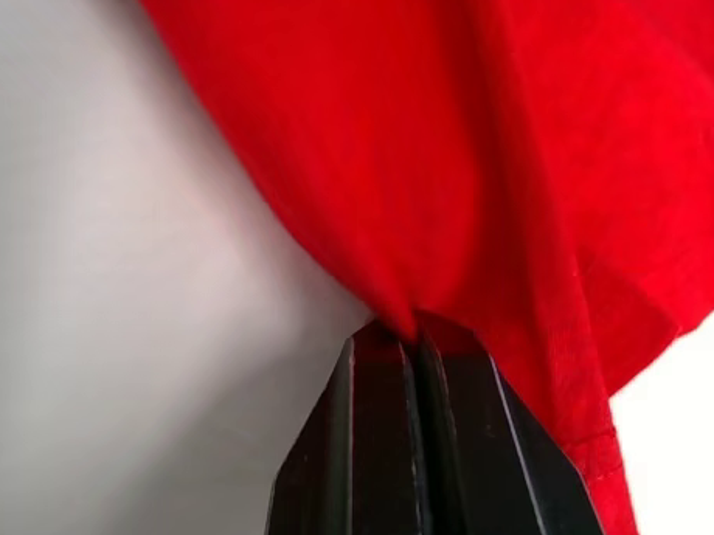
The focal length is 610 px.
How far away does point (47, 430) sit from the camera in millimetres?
74

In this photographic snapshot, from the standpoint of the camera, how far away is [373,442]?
6.3 cm

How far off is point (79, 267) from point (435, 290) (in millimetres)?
53

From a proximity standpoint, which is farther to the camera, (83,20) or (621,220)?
(621,220)

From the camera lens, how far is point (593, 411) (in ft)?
0.339

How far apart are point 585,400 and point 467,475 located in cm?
5.2

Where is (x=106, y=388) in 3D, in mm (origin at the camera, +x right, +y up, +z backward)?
(-32, -15, -78)

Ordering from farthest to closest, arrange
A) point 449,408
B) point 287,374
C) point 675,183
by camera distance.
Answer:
point 675,183 → point 287,374 → point 449,408

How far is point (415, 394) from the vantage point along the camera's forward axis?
0.237 feet

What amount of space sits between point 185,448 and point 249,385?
1.2 cm

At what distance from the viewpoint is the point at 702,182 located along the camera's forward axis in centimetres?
14.0

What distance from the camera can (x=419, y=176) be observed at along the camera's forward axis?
100 millimetres

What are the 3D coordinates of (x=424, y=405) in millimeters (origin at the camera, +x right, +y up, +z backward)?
(8, -16, -71)

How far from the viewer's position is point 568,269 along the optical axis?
0.107 meters

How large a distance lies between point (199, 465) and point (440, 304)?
44 mm

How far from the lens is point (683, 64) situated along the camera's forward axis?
5.62 inches

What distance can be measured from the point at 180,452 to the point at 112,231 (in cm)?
3.1

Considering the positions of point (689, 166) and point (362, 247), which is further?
point (689, 166)

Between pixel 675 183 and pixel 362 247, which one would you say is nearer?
pixel 362 247

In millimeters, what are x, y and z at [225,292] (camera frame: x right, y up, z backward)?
(-19, -4, -87)

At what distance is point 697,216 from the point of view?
139 millimetres

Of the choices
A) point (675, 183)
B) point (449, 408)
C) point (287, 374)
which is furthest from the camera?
point (675, 183)
